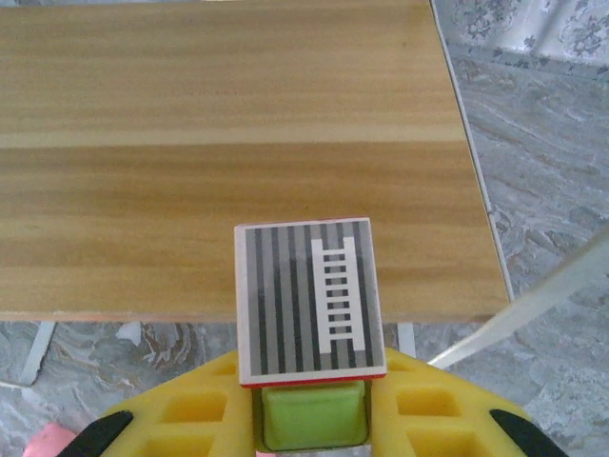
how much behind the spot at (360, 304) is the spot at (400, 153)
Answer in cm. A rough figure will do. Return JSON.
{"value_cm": 9}
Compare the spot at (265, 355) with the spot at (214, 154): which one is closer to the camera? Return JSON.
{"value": "spot at (265, 355)"}
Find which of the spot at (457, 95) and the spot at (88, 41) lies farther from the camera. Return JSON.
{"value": "spot at (88, 41)"}
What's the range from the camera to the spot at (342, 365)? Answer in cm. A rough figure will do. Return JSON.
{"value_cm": 6}
